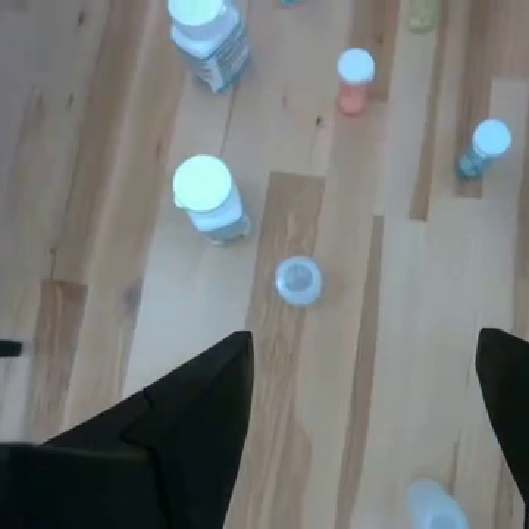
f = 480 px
**Which arrow key, right or left, moves a cursor on this image from the white bottle located at (207, 28) toward the small pale bottle located at (354, 63)?**
right

**Reading this image like a line of English text, which would you reach first, the small pale bottle located at (354, 63) or the white bottle located at (207, 28)?**
the white bottle

